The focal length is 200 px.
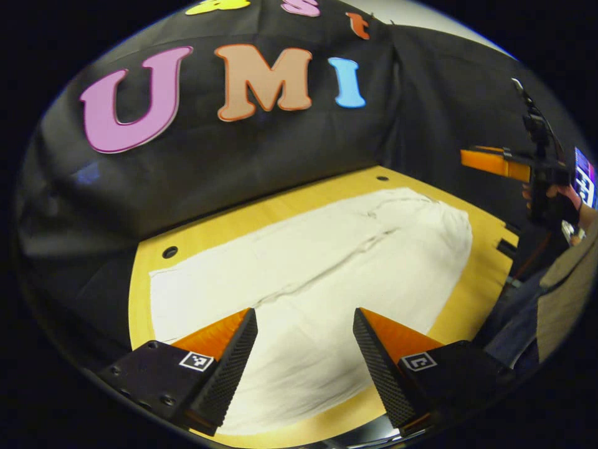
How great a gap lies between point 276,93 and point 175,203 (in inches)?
17.64

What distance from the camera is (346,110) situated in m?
0.573

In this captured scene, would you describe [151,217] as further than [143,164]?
Yes

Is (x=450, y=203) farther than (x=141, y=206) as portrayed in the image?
Yes

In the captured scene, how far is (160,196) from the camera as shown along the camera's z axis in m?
0.448

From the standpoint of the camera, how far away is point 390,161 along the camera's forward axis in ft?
2.372

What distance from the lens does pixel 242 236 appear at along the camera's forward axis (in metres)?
0.478

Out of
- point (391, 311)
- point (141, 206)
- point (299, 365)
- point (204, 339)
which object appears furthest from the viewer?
point (141, 206)

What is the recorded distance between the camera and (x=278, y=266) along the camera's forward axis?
1.259ft

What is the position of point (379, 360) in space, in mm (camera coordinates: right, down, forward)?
(40, 79, 74)

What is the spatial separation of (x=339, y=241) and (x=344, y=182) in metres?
0.358

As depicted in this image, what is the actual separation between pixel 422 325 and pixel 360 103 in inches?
29.57

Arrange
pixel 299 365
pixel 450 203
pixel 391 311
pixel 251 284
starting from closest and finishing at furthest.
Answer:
pixel 299 365 → pixel 391 311 → pixel 251 284 → pixel 450 203

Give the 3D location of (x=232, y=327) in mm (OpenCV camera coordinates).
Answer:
(-45, 76, 109)

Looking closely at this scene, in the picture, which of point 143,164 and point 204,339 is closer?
point 204,339

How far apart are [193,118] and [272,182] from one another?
0.327m

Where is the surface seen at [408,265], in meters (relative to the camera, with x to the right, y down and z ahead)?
(0.218, 0.094, 0.348)

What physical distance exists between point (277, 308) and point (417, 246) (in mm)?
331

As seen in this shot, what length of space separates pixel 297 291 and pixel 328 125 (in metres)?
0.574

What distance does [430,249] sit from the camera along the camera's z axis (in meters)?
0.375

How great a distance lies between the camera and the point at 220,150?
470 mm

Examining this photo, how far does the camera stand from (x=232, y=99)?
15.53 inches

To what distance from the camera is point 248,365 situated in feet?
0.693
